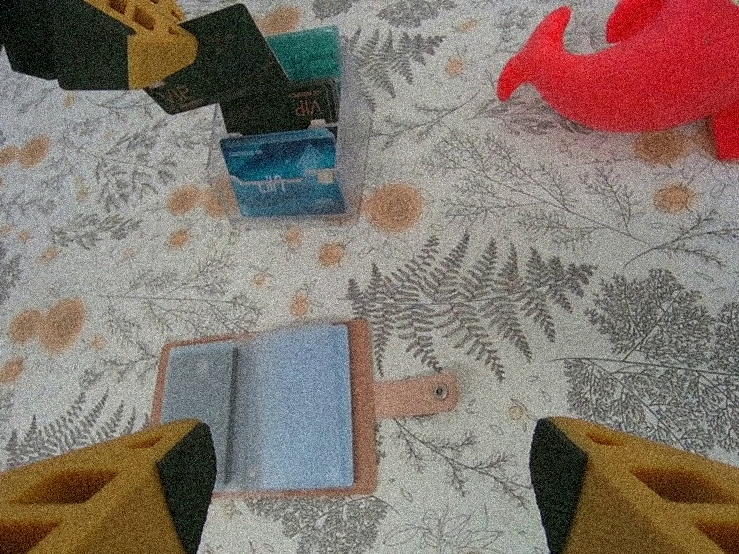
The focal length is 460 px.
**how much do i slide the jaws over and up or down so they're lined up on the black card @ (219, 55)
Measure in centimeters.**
Depth aside, aligning with the black card @ (219, 55) needs a move of 8.4 cm to the left and 7.1 cm up.

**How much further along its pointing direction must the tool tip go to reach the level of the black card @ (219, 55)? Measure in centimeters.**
Counting only the direction the gripper points, the black card @ (219, 55) is ahead of the jaw tips by 20.9 cm.

